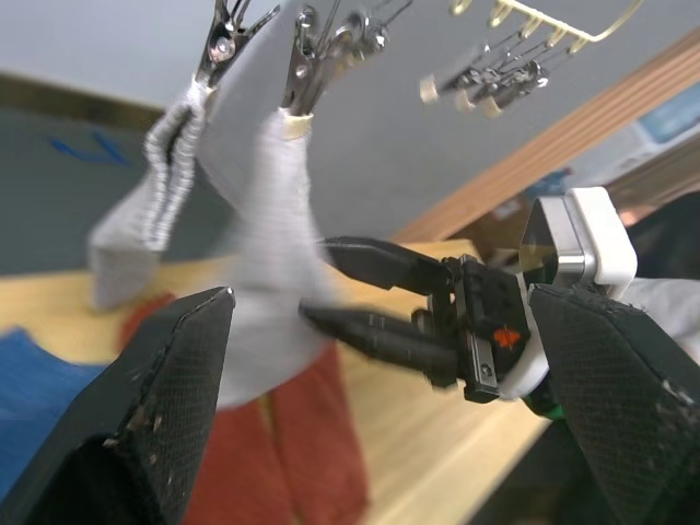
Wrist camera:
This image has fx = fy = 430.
Q1. what is distance of the spot at pixel (575,231) to the camera
[A] 7 in
[B] 3 in
[C] 5 in
A1. A

Q2. How far is the spot at pixel (594,125) from the spot at pixel (326,323)?
[A] 102 in
[B] 48 in
[C] 218 in
[D] 22 in
A2. D

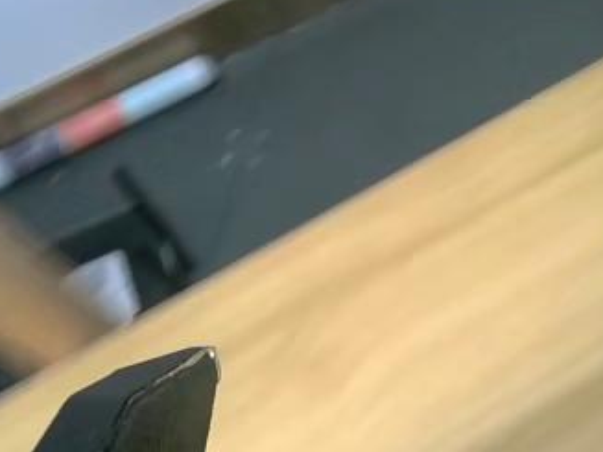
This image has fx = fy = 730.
Q3. what is distance of the spot at pixel (369,323) to the camera
[A] 5 in
[B] 10 in
A3. B

Q4. How far is the spot at pixel (286,312) from the spot at pixel (563,320)?
[A] 4 in
[B] 2 in
[C] 7 in
A4. A

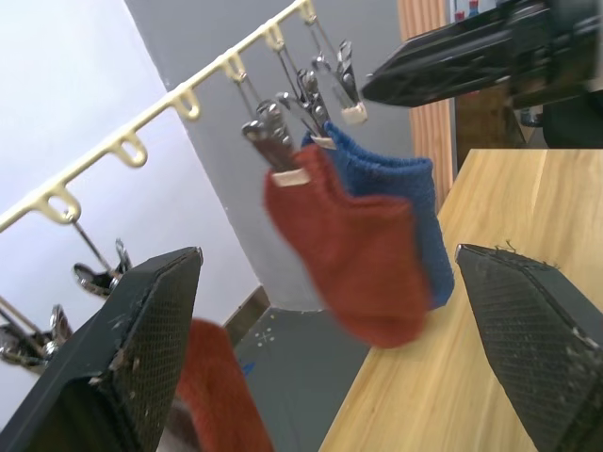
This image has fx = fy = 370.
Q5. what is distance of the spot at pixel (416,73) to the camera
[A] 4 in
[B] 7 in
[C] 12 in
[D] 19 in
A5. B

Q6. How far is the spot at pixel (416,73) from the spot at pixel (413,196)?
[A] 7 in
[B] 3 in
A6. B

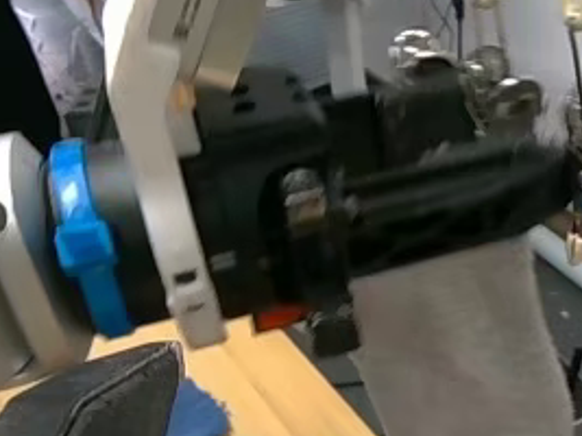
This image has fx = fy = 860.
Q7. what is distance of the spot at pixel (332,232) to the camera
[A] 15 in
[B] 8 in
[C] 32 in
A7. B

Q8. How far is the spot at pixel (332,232) from the spot at pixel (402,434)?
[A] 1 in
[B] 5 in
[C] 2 in
A8. B

